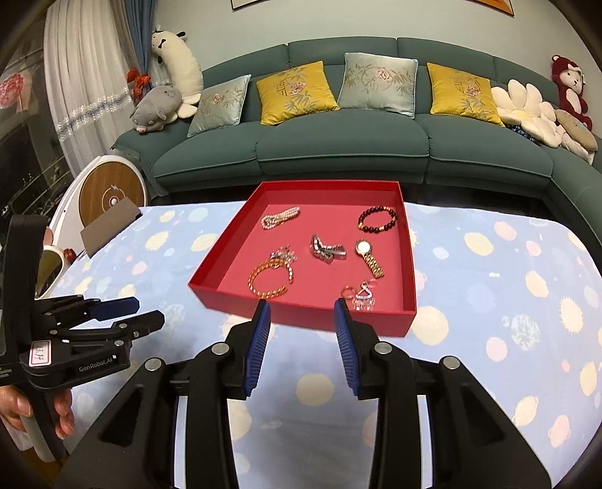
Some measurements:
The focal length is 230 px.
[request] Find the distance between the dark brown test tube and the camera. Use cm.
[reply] This photo doesn't show any dark brown test tube.
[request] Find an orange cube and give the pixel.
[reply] I can't spot any orange cube.
